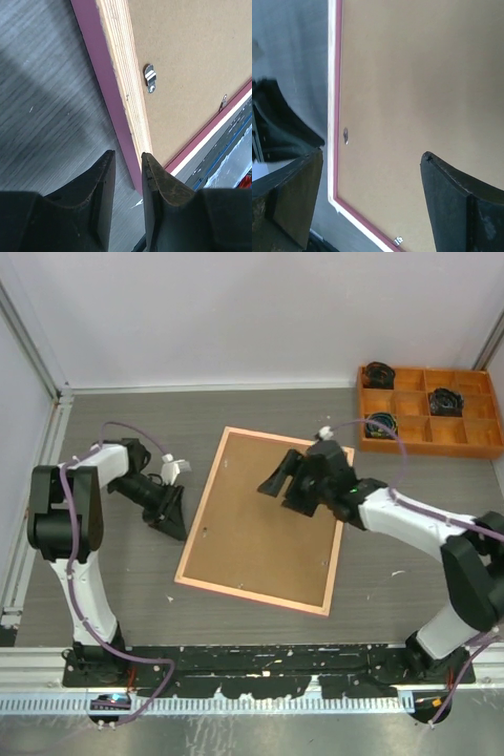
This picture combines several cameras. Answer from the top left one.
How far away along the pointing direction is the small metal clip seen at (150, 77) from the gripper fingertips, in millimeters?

~42 millimeters

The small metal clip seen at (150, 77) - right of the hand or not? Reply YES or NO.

YES

